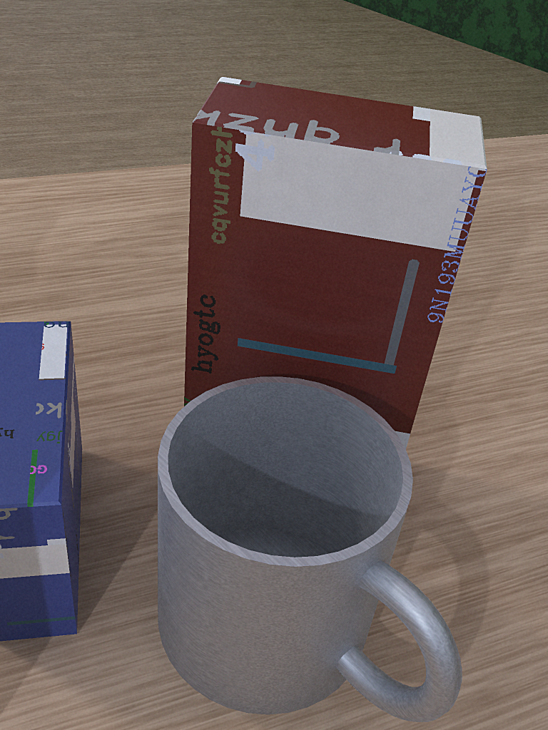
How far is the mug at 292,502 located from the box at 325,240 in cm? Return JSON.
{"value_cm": 10.9}
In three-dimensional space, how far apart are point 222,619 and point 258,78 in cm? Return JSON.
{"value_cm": 265.5}
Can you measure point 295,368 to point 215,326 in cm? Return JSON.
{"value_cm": 3.3}
